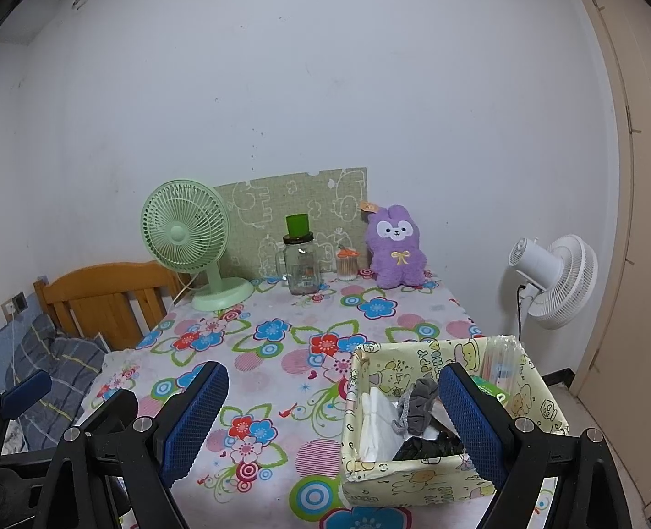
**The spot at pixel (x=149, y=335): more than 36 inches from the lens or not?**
no

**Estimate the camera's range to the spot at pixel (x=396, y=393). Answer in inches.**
12.1 inches

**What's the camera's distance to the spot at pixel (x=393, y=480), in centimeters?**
15.8 centimeters

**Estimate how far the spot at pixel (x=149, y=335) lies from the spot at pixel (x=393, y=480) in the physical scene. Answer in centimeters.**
61.6 centimeters

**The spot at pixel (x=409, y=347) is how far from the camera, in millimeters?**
290 millimeters

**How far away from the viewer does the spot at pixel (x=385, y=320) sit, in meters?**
0.529 meters

